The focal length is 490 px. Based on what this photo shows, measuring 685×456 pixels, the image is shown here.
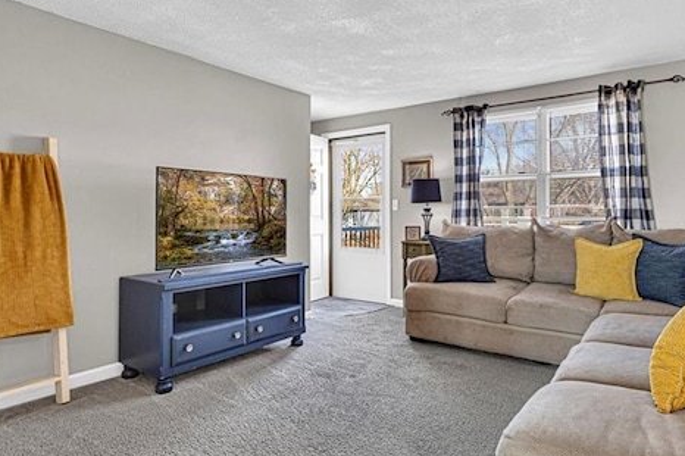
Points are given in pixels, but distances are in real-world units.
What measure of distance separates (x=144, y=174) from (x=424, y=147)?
9.60 ft

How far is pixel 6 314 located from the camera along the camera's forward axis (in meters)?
2.73

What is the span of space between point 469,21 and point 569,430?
2.51 metres

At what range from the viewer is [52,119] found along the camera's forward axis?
3.09 meters

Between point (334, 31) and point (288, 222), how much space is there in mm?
1955

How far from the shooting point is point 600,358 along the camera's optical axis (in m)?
2.06

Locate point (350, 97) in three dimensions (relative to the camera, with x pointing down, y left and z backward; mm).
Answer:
(-1328, -89, -5049)

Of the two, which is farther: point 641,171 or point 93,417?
point 641,171

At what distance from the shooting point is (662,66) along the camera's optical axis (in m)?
3.89

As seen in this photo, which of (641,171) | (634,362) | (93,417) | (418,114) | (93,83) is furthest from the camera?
(418,114)

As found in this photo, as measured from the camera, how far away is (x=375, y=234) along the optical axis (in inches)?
232

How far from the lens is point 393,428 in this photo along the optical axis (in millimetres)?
2481

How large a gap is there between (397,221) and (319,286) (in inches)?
49.5

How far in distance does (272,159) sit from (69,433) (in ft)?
8.82

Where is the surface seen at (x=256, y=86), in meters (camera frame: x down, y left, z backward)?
(-1.24, 0.75, -4.38)

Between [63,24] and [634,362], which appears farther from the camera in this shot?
[63,24]

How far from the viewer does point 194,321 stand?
137 inches

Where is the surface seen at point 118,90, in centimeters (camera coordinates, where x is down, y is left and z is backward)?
(-92, 150, -340)

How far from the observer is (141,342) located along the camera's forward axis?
323 centimetres

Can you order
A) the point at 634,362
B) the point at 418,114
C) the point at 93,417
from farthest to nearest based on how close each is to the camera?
the point at 418,114, the point at 93,417, the point at 634,362

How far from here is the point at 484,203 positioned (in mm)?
4961

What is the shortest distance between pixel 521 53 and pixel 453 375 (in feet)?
7.88

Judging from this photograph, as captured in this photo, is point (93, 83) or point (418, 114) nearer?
point (93, 83)
